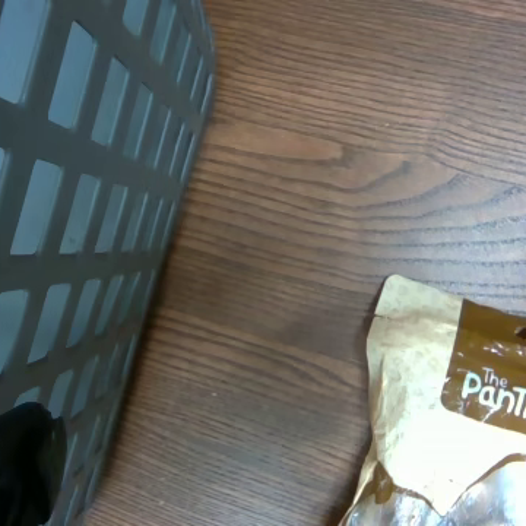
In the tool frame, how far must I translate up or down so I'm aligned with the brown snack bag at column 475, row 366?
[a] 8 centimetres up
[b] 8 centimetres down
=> [b] 8 centimetres down
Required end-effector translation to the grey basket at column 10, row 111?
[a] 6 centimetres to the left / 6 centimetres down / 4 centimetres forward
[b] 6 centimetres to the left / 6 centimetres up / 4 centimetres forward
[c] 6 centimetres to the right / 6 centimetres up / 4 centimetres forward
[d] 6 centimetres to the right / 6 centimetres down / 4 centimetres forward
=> [b] 6 centimetres to the left / 6 centimetres up / 4 centimetres forward
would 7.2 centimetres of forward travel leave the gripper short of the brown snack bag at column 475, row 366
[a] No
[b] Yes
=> [b] Yes
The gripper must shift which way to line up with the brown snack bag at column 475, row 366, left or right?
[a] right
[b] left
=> [a] right
